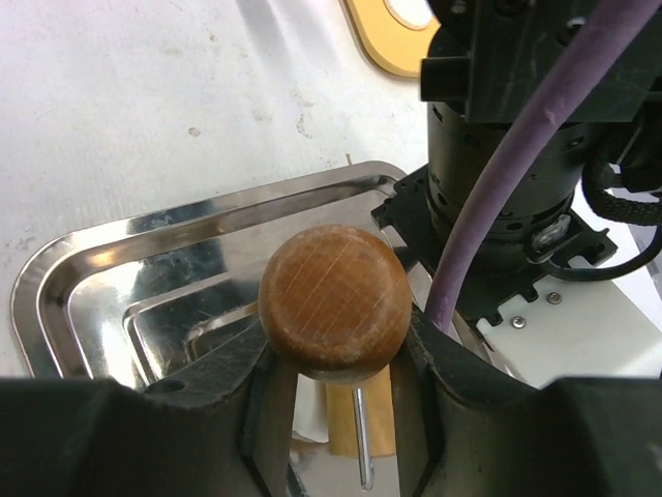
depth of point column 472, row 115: 3.9 inches.
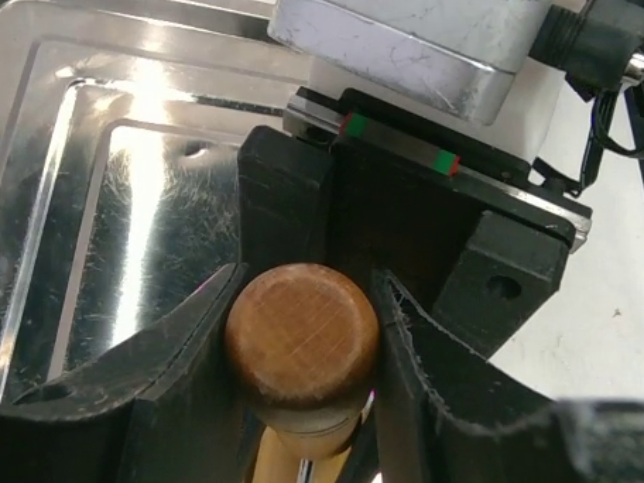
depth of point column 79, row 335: 10.6 inches.
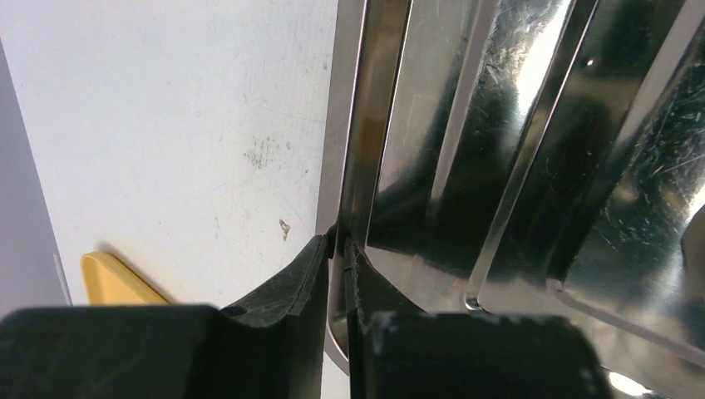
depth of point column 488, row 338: 1.3 inches.
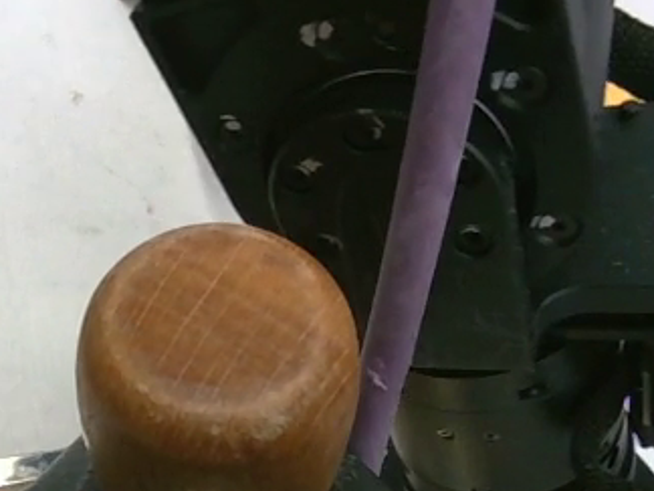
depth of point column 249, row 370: 3.2 inches.
